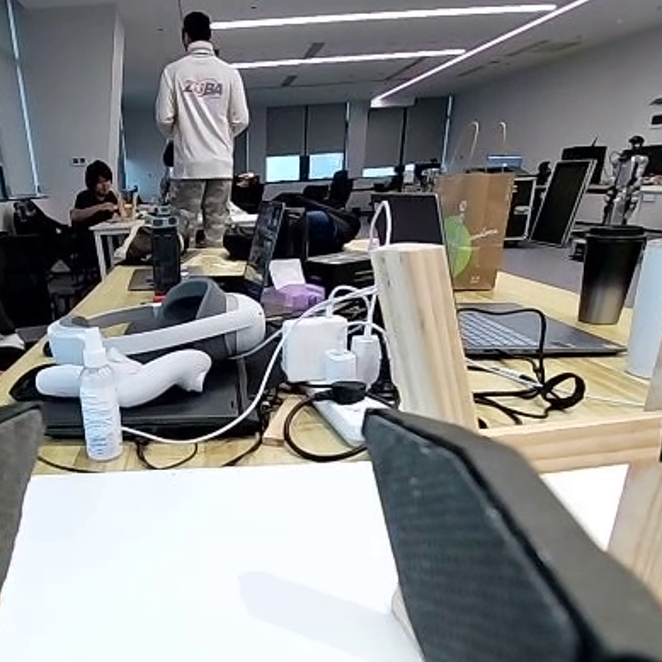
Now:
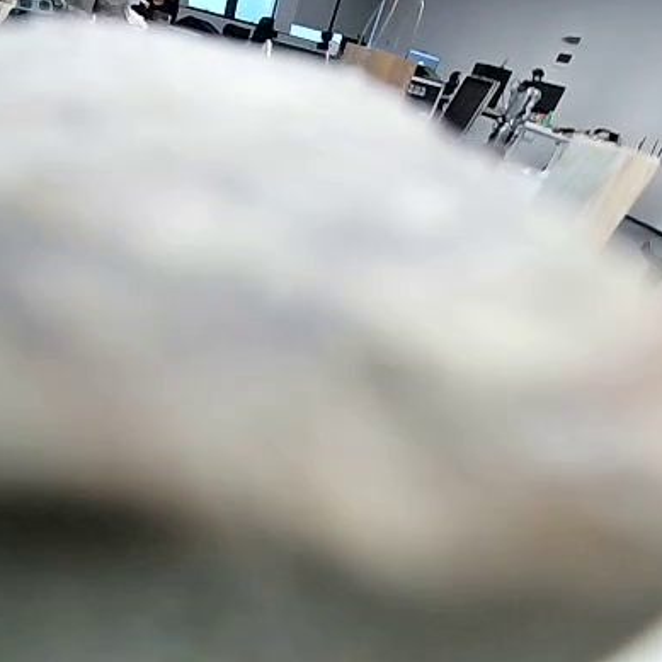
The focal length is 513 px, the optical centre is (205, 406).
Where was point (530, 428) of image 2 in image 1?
out of view
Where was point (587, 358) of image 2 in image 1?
out of view
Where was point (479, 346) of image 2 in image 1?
out of view
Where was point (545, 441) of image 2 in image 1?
out of view
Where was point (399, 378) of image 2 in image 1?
out of view
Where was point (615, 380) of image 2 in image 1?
out of view
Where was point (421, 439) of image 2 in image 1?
out of view
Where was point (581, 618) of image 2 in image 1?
out of view
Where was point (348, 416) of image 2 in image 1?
out of view
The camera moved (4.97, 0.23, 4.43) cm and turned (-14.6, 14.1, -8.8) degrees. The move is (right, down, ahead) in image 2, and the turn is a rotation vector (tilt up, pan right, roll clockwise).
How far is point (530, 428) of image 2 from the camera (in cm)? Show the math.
Same point in image 1: out of view, so can't triangulate
Depth: about 6.0 cm
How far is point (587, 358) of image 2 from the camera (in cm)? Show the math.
Same point in image 1: out of view, so can't triangulate
Depth: about 6.5 cm
